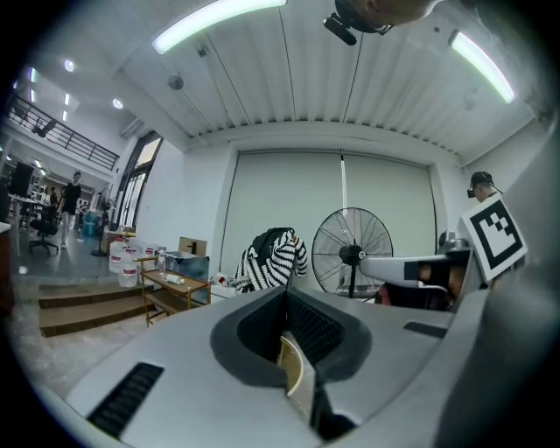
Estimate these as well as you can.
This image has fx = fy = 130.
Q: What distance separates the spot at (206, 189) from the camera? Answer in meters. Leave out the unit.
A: 1.839
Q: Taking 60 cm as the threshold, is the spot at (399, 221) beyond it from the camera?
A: yes
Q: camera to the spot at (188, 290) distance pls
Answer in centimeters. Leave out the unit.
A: 73.8
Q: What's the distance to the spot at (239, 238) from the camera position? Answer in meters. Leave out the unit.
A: 1.838
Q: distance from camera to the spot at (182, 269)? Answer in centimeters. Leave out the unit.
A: 115.5
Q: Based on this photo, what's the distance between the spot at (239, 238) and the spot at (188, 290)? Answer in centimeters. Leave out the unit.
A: 112.6
